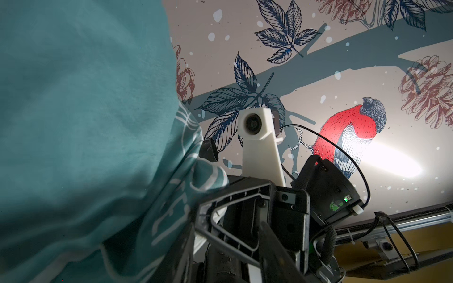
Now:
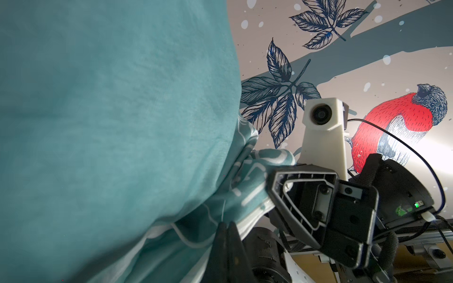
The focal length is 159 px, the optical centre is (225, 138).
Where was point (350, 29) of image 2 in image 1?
[306, 47]
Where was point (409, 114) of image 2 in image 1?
[357, 123]
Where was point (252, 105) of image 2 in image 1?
[221, 115]
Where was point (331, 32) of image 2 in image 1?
[291, 48]
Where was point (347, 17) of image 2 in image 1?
[303, 36]
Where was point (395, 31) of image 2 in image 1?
[343, 50]
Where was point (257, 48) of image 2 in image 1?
[224, 60]
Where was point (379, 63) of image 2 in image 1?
[332, 78]
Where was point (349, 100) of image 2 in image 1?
[308, 111]
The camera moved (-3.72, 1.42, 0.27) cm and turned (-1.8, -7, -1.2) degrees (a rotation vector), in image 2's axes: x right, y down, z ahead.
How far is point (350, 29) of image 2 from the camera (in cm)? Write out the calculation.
Same point in image 1: (306, 47)
Lens distortion: small, but non-square pixels can throw off triangulation
Depth by eye ≈ 45.1 cm
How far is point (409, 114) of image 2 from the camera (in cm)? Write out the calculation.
Same point in image 1: (357, 123)
Lens distortion: small
Corrected for the turn = (357, 123) rotated by (1.8, 7, 1.2) degrees = (395, 119)
Parallax in x = 395 - 409 = -14 px
Pixels from centre = 395 - 225 = 170 px
Depth = (focal length × move right - pixels from centre × move ahead) / parallax = (159 × (-3.72) - 170 × 0.27) / (-14) = (-591.48 - 45.9) / (-14) = -637.38 / (-14) = 45.5 cm
